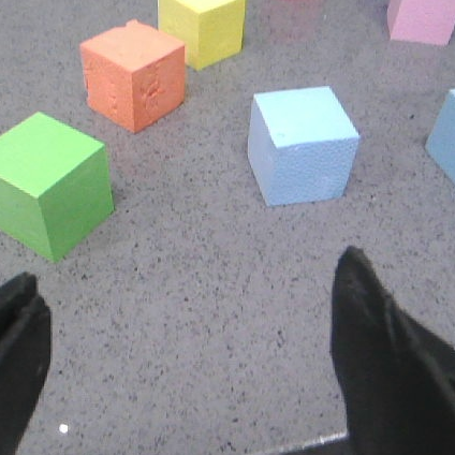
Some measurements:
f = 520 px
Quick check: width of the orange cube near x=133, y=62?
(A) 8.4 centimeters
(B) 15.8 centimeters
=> A
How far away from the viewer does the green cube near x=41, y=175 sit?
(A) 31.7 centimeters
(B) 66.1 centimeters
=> A
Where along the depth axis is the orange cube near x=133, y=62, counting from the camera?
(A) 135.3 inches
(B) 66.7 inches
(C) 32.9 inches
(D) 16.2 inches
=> D
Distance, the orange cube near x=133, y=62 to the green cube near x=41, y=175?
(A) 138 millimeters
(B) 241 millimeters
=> A
